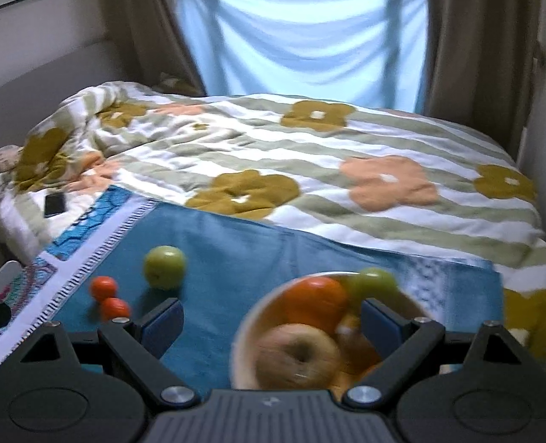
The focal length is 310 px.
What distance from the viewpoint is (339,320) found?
0.28 metres

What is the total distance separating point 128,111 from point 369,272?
1335mm

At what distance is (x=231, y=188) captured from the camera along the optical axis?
34.00 inches

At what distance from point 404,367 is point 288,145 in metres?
0.99

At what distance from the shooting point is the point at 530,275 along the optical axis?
0.51 meters

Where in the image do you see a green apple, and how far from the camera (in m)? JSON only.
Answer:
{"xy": [164, 266], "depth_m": 0.345}

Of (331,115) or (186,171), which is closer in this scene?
(186,171)

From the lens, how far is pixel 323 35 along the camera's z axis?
1344 mm

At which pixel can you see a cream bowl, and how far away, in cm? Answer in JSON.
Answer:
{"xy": [242, 336], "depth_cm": 28.1}

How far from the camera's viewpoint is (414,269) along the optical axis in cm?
36.8

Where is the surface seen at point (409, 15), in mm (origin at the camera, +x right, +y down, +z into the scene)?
(626, -951, 1134)

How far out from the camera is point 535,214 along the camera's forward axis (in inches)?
25.03

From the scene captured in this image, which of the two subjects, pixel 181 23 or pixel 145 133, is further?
pixel 181 23

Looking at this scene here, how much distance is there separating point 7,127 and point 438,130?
175.7 centimetres

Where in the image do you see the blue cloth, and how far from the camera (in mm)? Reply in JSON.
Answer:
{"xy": [231, 259], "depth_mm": 403}

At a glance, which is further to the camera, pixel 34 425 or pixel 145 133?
pixel 145 133

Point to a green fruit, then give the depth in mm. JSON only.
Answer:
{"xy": [374, 283], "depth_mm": 282}

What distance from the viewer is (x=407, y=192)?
78.9 centimetres

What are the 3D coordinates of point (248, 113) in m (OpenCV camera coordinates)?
(-0.098, -0.437, 1.237)

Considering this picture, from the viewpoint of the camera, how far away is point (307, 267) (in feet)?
1.26

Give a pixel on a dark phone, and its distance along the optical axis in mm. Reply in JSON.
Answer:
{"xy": [54, 204], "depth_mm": 871}

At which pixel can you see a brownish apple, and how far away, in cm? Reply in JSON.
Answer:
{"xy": [297, 355], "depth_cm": 23.2}

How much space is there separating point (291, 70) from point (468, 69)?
874 millimetres
